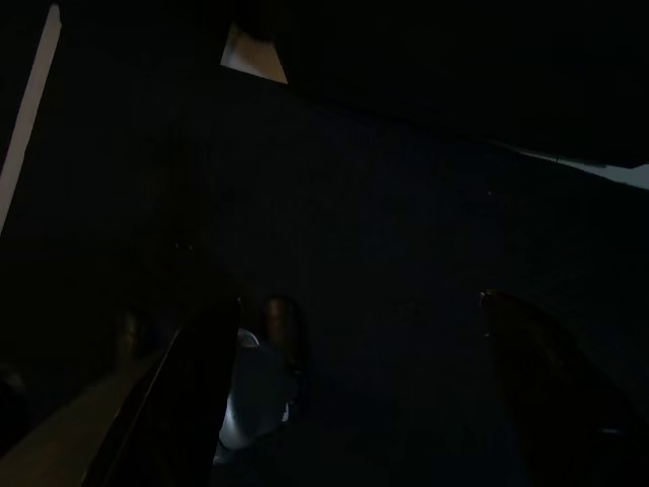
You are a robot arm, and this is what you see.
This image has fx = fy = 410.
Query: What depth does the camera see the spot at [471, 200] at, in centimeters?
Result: 63.3cm
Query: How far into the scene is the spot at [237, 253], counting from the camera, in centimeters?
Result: 63.9cm
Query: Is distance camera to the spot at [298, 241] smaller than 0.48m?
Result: No
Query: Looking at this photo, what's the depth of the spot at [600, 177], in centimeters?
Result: 62.3cm
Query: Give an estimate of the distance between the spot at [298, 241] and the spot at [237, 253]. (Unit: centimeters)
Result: 9.7cm
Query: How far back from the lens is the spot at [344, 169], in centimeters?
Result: 63.8cm
